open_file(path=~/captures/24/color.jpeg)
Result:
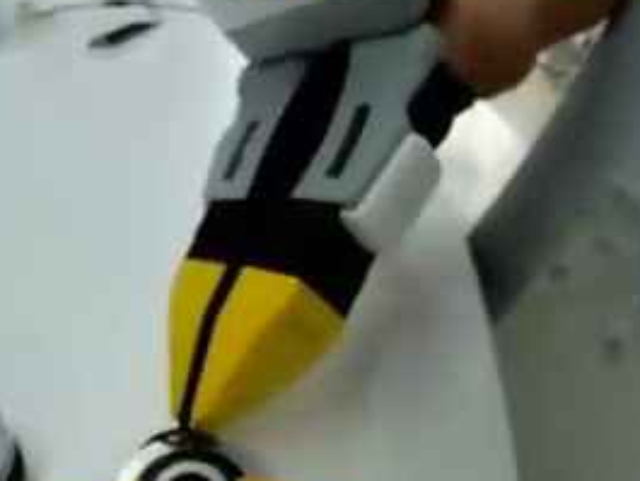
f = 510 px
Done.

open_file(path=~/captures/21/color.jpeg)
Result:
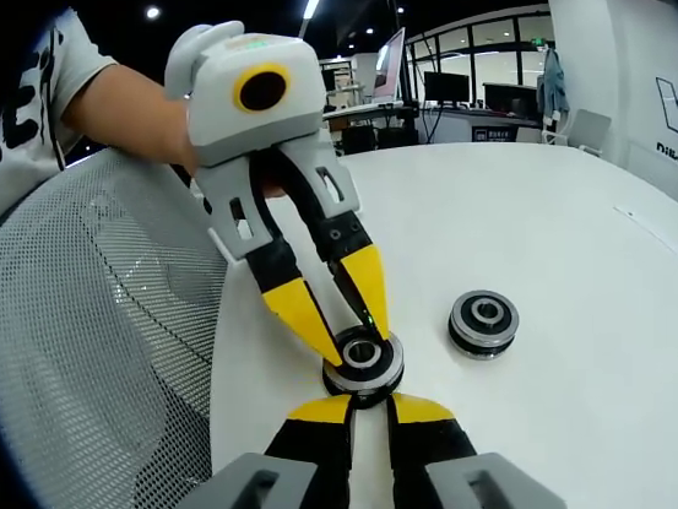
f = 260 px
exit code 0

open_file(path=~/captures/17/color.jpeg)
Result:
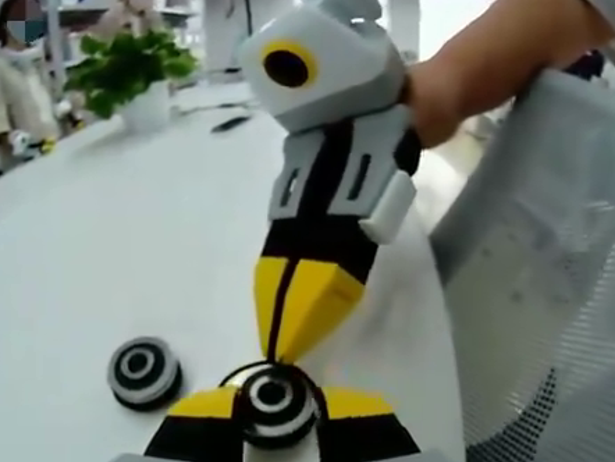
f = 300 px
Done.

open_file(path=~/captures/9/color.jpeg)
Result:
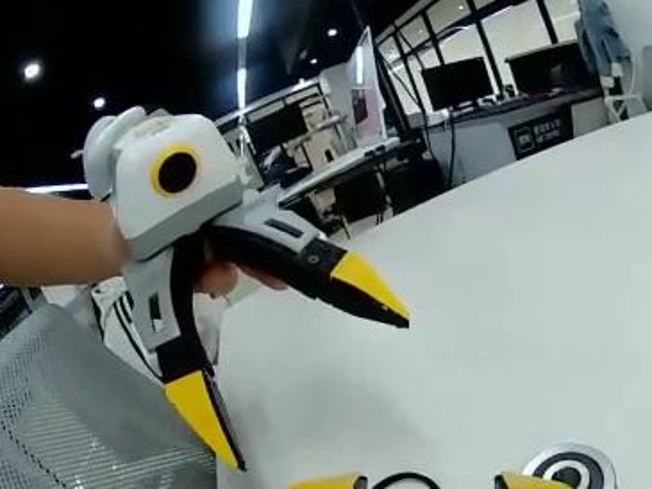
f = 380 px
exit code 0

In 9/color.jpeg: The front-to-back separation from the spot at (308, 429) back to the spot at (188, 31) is 295 cm.
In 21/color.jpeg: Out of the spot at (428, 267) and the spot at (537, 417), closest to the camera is the spot at (537, 417).
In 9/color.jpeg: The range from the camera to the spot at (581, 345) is 19 cm.
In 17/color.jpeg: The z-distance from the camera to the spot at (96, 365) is 14 cm.
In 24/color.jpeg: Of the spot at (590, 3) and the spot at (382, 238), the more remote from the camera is the spot at (590, 3).
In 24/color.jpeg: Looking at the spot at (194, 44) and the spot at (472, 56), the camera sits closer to the spot at (472, 56).
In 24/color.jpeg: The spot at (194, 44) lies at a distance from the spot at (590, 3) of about 45 cm.
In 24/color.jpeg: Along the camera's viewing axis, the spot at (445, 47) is 14 cm out.
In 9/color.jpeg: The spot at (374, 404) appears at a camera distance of 23 cm.
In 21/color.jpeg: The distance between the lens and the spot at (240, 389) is 13 cm.
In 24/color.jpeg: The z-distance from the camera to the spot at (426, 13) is 15 cm.
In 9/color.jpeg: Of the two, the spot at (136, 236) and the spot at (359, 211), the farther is the spot at (359, 211).
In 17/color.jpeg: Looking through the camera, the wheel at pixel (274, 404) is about 11 cm away.
